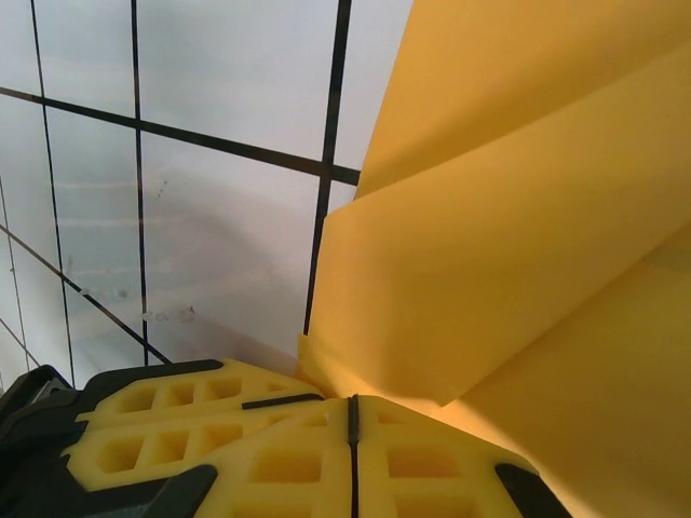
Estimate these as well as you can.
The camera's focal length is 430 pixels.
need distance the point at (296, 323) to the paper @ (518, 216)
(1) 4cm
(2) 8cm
(2)
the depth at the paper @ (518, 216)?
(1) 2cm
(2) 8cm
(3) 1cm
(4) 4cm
(2)
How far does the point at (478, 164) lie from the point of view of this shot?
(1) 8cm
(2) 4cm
(1)
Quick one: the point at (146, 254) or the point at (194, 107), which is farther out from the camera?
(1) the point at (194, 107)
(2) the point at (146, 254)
(2)
